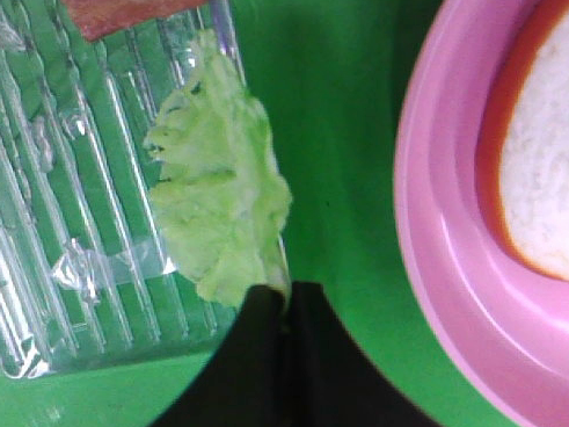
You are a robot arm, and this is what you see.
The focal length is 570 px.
I want to know how far the spot at pixel 345,369 is from the camera. (in inches) Round it.
Around 3 inches

I want to know how far the spot at pixel 444,366 is from the camera. (in inches) Round it.
Around 8 inches

I want to know how far the pale green lettuce leaf near 219,202 is from the camera. (in inches) Round it.
Around 7 inches

I want to know how far the spot at pixel 144,140 is from the camera. (in inches) Round it.
Around 7 inches

